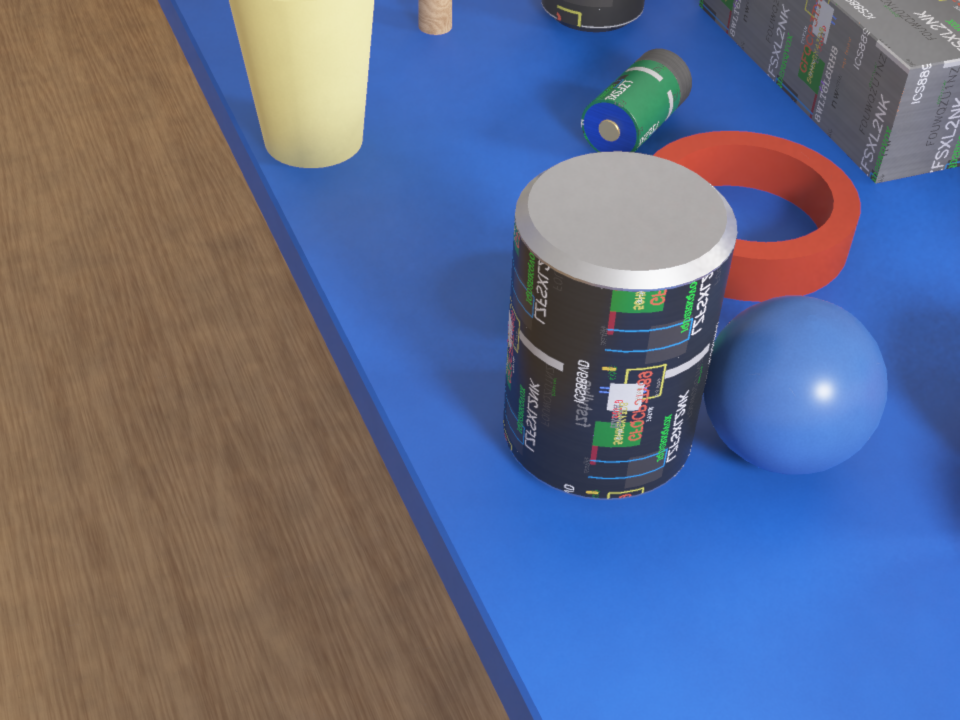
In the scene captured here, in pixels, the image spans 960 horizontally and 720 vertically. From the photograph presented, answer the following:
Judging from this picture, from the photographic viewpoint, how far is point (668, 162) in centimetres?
42.5

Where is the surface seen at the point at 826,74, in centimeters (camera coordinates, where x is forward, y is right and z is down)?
(62.8, 17.8, -14.7)

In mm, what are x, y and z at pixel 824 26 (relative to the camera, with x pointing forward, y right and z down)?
(620, 175, -170)

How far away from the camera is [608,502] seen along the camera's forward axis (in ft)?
1.49

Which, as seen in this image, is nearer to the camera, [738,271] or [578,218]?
[578,218]

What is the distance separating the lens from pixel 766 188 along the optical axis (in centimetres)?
60.1

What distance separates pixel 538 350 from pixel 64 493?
1.03 m

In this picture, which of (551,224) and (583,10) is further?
(583,10)

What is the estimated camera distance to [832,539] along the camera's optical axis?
44.6 cm

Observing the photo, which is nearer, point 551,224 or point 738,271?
point 551,224

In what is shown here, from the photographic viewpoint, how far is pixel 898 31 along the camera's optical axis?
589 millimetres

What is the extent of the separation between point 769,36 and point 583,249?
1.120 ft

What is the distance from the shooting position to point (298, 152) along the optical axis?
59.9 centimetres

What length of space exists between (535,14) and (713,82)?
12.1 centimetres

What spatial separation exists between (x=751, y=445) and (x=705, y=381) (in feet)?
0.09

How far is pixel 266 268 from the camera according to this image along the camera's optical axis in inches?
63.30

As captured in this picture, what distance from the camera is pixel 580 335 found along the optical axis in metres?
0.40
